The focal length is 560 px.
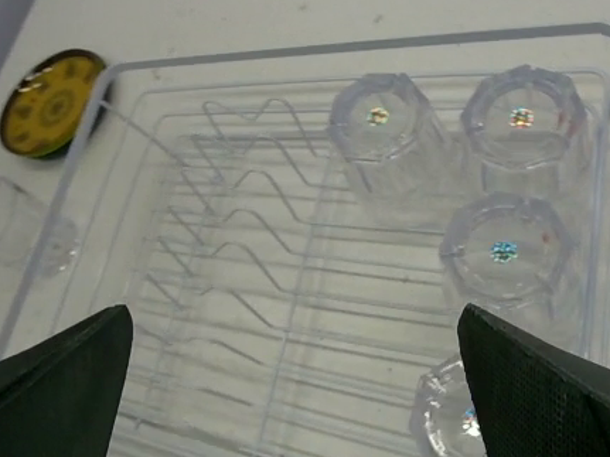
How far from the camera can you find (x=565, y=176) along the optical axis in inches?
12.44

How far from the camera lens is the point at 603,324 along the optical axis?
1.157 ft

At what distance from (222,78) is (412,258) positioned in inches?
11.43

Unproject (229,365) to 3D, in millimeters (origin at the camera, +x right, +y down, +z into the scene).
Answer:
(-61, 112, 449)

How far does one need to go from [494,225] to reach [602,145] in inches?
5.65

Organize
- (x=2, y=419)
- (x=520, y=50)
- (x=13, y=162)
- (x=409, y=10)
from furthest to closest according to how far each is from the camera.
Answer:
(x=13, y=162), (x=409, y=10), (x=520, y=50), (x=2, y=419)

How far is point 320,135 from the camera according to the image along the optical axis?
500 millimetres

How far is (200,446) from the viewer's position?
1.422ft

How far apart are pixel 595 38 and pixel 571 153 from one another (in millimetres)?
185

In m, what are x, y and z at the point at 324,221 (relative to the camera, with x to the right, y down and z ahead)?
(0.016, -0.006, 0.465)

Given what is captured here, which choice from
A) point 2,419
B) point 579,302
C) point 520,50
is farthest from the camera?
point 520,50

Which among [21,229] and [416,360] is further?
[21,229]

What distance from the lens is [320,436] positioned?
399mm

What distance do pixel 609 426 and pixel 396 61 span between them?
0.454 metres

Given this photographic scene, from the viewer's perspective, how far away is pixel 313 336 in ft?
1.411

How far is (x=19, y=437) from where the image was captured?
0.294 ft

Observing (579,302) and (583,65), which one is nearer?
(579,302)

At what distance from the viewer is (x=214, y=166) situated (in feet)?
1.745

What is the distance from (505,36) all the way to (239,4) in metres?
0.297

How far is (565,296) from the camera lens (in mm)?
298

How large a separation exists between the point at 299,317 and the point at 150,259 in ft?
0.556

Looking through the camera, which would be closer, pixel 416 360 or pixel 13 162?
pixel 416 360

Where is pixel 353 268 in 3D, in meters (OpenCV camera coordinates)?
(0.038, 0.031, 0.439)
